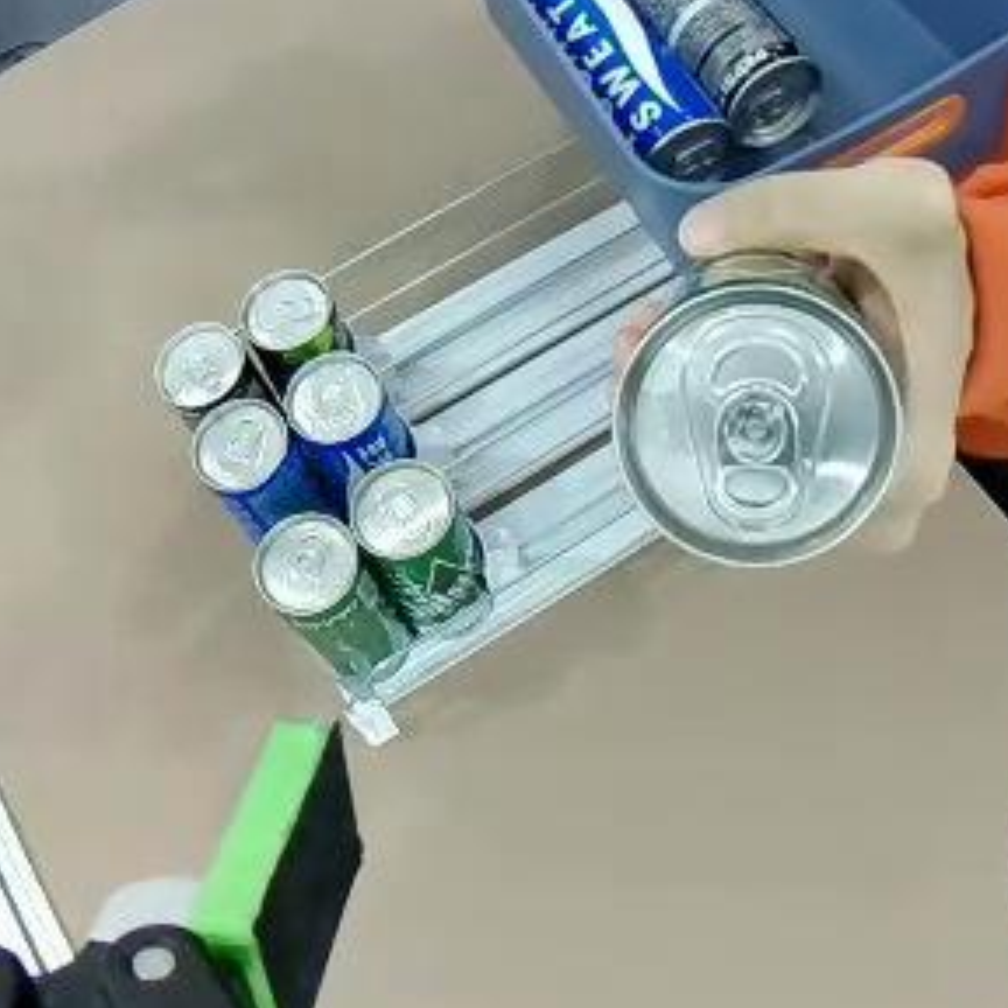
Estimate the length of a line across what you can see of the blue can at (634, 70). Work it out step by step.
Real size ≈ 4.0 cm
Edges: (600, 99), (665, 45)
Size in pixels = √((665 − 600)² + (99 − 45)²) = 85 px
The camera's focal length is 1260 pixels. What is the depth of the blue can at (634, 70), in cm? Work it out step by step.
Depth = focal length × real size / size in pixels = 1260 × 4.0 / 85 = 59.3 cm
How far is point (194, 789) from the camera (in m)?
0.672
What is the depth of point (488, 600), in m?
0.687
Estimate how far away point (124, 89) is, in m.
0.915
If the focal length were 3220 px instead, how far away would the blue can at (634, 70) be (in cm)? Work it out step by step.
Depth = focal length × real size / size in pixels = 3220 × 4.0 / 85 = 151.5 cm
